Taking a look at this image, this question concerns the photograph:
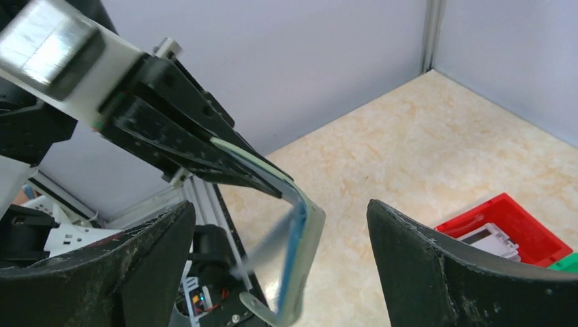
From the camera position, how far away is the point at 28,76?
0.140 m

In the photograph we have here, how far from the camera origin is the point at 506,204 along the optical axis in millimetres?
490

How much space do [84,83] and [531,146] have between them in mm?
796

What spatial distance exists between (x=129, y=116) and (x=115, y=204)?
2.243 feet

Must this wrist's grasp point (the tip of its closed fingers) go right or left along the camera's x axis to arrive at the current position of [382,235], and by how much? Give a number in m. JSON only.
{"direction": "right", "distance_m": 0.044}

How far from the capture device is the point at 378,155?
708mm

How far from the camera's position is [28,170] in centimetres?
28.0

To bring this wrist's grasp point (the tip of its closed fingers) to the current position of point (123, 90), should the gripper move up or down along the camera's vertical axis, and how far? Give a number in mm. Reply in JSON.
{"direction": "up", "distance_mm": 67}

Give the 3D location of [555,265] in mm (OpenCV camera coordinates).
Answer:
(379, 142, 414)

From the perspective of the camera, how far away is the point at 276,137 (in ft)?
2.747

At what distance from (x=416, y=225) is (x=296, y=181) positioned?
0.607 m

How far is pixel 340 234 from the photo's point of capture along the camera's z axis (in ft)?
1.974

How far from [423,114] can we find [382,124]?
10.6 cm

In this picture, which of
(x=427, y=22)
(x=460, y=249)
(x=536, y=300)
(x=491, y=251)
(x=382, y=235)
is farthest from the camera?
(x=427, y=22)

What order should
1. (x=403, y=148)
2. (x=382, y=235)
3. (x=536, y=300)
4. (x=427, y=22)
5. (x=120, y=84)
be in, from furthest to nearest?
1. (x=427, y=22)
2. (x=403, y=148)
3. (x=120, y=84)
4. (x=382, y=235)
5. (x=536, y=300)

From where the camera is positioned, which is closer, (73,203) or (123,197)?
(73,203)

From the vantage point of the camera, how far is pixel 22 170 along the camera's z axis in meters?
0.275

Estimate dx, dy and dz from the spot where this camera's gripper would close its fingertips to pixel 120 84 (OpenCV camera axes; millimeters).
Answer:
(-100, -70, 31)

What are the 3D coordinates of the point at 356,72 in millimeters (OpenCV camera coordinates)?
(187, -257, 813)

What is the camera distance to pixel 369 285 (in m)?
0.527

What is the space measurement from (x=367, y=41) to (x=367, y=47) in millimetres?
15

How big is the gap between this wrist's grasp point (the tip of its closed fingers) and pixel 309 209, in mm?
29

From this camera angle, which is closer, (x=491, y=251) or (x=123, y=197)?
(x=491, y=251)

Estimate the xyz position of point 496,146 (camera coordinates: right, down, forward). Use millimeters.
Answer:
(464, -43, 653)

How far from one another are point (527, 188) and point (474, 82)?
1.093 ft

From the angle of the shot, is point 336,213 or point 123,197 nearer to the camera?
point 336,213

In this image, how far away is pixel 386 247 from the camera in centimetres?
12.1
